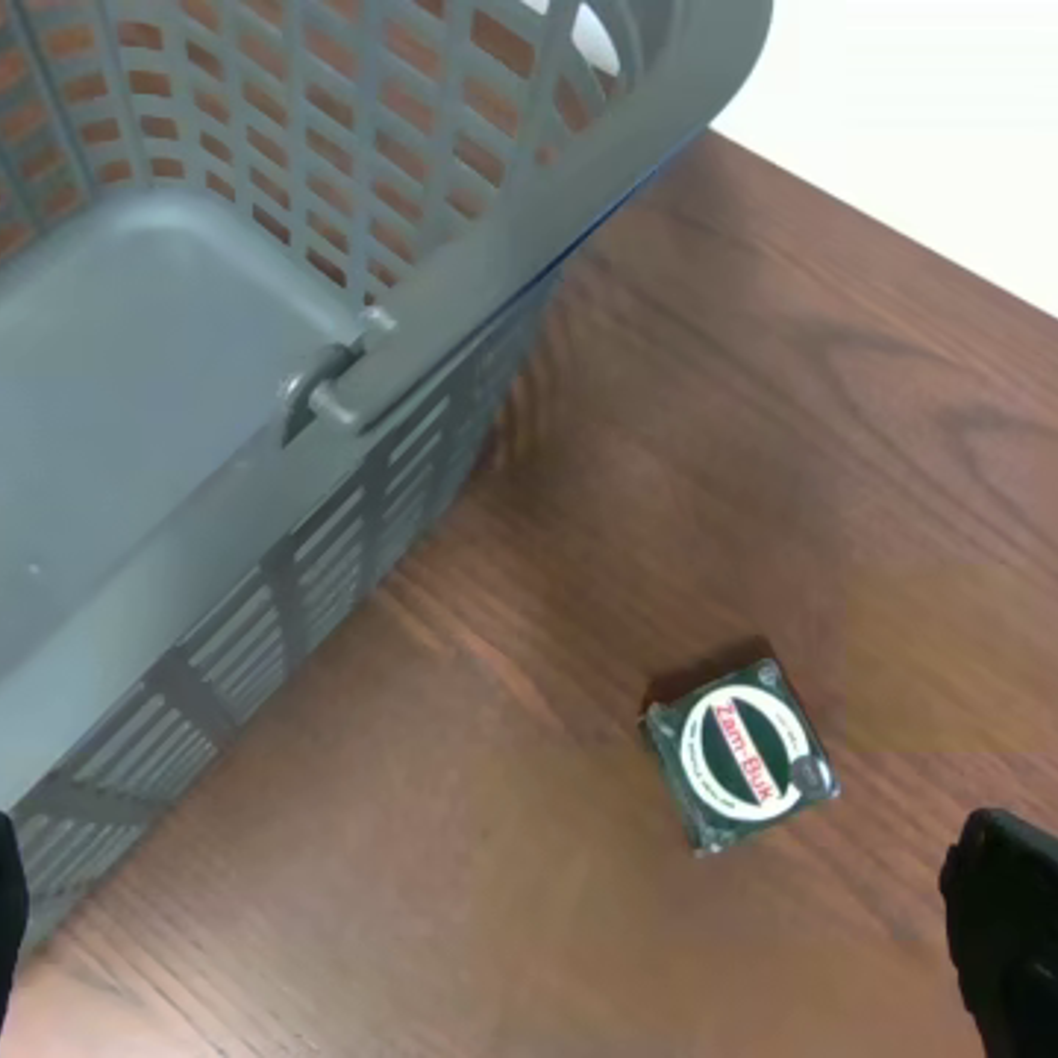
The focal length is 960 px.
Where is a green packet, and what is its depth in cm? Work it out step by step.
Location: (736, 739)
Edges: (667, 785), (809, 728)
Apparent size = sqrt((809 - 667)**2 + (785 - 728)**2) = 153 px
Real size ~ 6.6 cm
Distance from the camera = focal length * real size / apparent size = 960 * 6.6 / 153 = 41.4 cm
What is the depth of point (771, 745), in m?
0.401
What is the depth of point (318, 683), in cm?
41.9
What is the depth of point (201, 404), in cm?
45.6
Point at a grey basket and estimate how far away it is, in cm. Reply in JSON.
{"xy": [48, 280], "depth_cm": 47.2}
